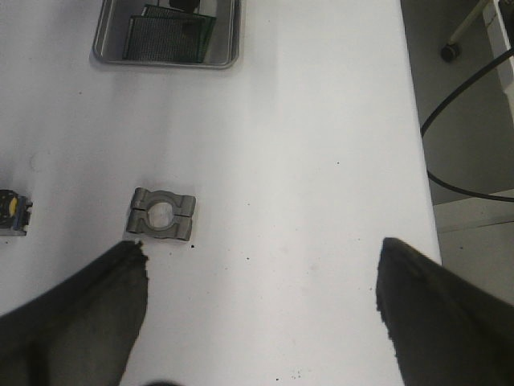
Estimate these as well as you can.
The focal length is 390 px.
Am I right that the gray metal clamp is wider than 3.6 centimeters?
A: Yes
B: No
A
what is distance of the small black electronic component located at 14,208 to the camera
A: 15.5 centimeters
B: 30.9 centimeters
B
